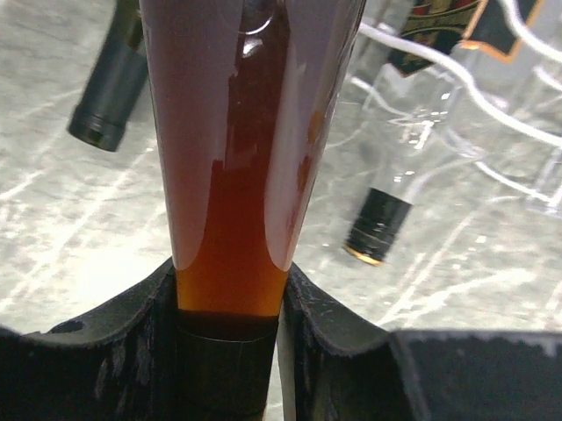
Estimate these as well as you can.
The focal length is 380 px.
Which of the spot at pixel column 119, row 244 and the spot at pixel column 461, row 196 is at the greater distance from the camera? Reply in plain English. -> Comparing how far the spot at pixel column 119, row 244 and the spot at pixel column 461, row 196 are from the camera, the farther is the spot at pixel column 461, row 196.
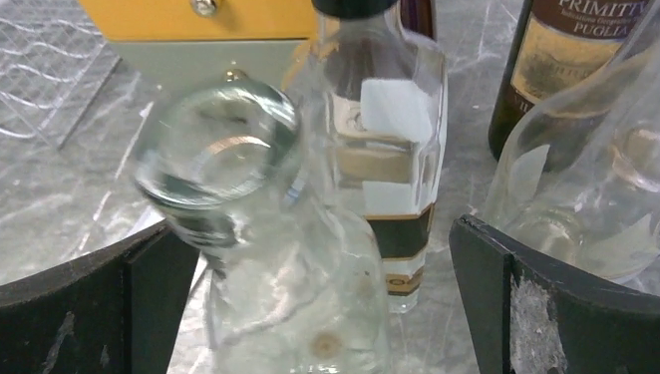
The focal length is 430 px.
Which of the spot at pixel column 160, row 291 and the spot at pixel column 581, row 124 is at the greater distance from the camera? Reply in plain English. -> Comparing how far the spot at pixel column 160, row 291 and the spot at pixel column 581, row 124 are from the camera, the farther is the spot at pixel column 581, row 124.
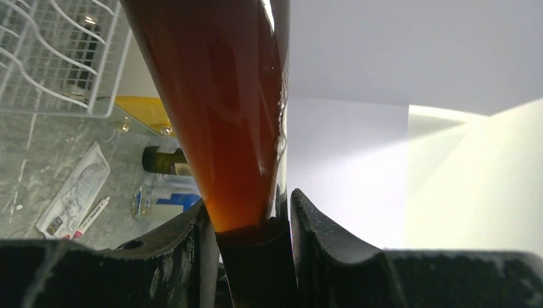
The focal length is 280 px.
Which of the spot at pixel column 306, row 139 and the spot at pixel column 240, row 221 is at the greater distance from the camera? Reply in plain English. -> Comparing how far the spot at pixel column 306, row 139 and the spot at pixel column 240, row 221 are from the camera, the farther is the spot at pixel column 306, row 139.
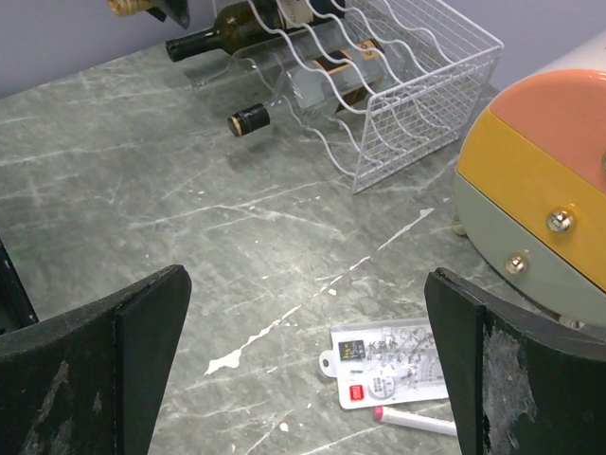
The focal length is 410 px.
Which of the spot at pixel column 424, row 346 and the spot at pixel column 41, row 378 is at the greater distance from the camera? Reply in plain English. -> Comparing how far the spot at pixel column 424, row 346 and the spot at pixel column 41, row 378 are from the camera, the farther is the spot at pixel column 424, row 346.
